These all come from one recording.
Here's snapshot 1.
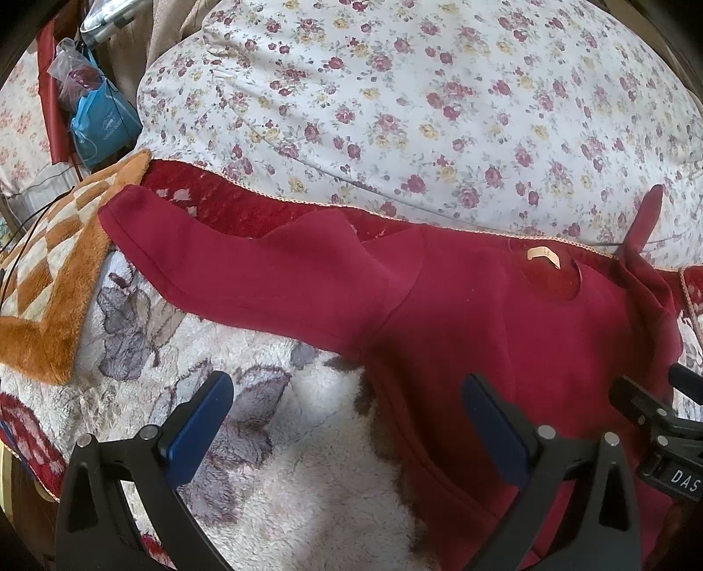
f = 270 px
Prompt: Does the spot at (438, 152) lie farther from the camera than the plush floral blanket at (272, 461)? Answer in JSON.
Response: {"estimate": true}

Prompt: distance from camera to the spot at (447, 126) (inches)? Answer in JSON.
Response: {"estimate_in": 11.7}

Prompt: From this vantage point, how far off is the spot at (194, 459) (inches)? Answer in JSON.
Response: {"estimate_in": 2.6}

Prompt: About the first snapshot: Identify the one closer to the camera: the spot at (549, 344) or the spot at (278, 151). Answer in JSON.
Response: {"estimate": "spot at (549, 344)"}

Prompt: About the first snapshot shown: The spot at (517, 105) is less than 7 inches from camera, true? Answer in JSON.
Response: {"estimate": false}

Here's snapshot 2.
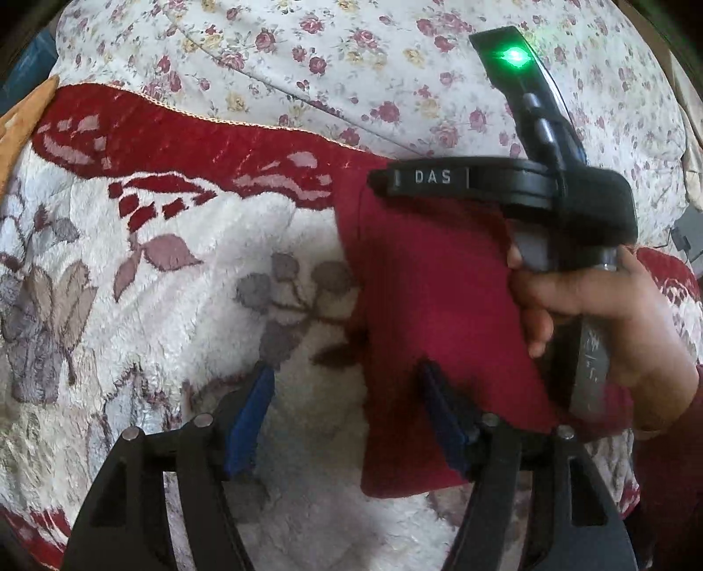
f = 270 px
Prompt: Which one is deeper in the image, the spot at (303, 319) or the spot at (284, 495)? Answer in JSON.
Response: {"estimate": "spot at (303, 319)"}

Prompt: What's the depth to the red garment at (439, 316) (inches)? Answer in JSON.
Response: {"estimate_in": 5.1}

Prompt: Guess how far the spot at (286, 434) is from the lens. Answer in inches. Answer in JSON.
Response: {"estimate_in": 4.4}

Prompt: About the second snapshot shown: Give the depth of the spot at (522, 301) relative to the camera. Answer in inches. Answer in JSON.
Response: {"estimate_in": 5.1}

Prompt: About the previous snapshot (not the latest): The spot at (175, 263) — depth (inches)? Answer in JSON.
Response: {"estimate_in": 10.9}

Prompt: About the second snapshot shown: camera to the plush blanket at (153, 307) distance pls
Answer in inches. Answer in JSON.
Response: {"estimate_in": 5.4}

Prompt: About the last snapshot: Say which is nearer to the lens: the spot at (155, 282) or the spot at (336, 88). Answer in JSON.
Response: {"estimate": "spot at (155, 282)"}

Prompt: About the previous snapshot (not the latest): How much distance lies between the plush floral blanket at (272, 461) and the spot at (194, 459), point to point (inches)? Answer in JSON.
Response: {"estimate_in": 3.6}

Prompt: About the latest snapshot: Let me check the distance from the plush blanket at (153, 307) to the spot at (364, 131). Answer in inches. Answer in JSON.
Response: {"estimate_in": 10.8}

